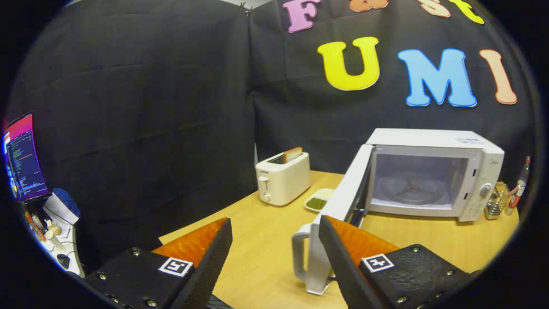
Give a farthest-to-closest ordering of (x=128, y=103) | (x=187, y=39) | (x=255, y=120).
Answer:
1. (x=255, y=120)
2. (x=187, y=39)
3. (x=128, y=103)

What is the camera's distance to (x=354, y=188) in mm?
229

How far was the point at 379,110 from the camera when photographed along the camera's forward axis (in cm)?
71.6

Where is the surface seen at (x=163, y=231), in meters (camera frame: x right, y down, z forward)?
(-0.557, 0.451, 0.734)

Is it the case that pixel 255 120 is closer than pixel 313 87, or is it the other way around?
pixel 313 87

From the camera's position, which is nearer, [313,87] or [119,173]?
[119,173]

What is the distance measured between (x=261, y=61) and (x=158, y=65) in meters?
0.62

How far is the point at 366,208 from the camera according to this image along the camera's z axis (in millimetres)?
465

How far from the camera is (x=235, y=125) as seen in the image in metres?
1.00

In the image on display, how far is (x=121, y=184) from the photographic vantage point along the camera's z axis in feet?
1.93

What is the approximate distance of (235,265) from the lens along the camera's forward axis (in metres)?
0.37

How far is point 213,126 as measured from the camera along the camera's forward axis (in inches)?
35.52

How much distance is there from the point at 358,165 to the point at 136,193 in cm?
85.9

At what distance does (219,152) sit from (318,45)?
851mm

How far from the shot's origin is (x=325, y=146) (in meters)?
0.92

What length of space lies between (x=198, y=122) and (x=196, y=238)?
33.04 inches

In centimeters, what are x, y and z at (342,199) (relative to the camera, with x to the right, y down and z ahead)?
(8.2, 6.3, 20.7)
